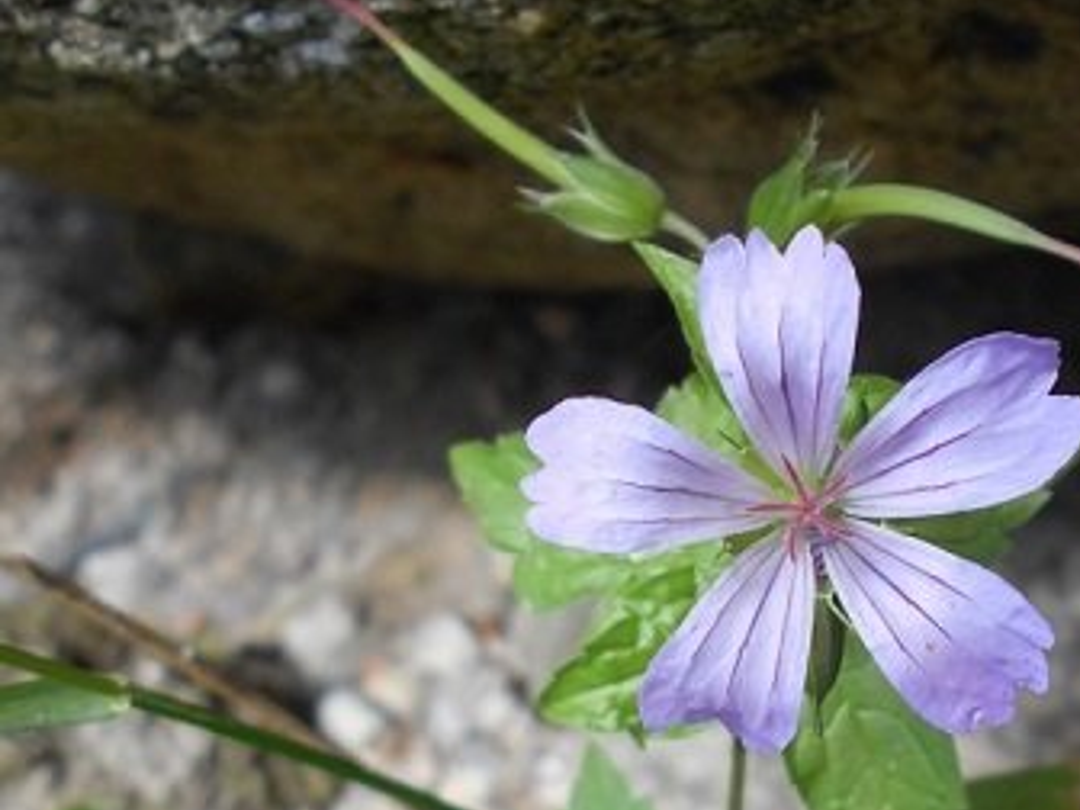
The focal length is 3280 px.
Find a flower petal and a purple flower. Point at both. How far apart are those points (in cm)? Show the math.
Flower petal: pixel (965, 432), depth ≈ 15.6 cm
Purple flower: pixel (821, 499), depth ≈ 16.1 cm
Difference across the image ≈ 0.7 cm
Depth difference = 16.1 − 15.6 = 0.5 cm
Distance = √(difference across the image² + depth difference²) = √(0.7² + 0.5²) = 0.9 cm
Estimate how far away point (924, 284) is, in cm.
25.0
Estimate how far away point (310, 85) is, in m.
0.193
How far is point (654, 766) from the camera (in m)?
0.238
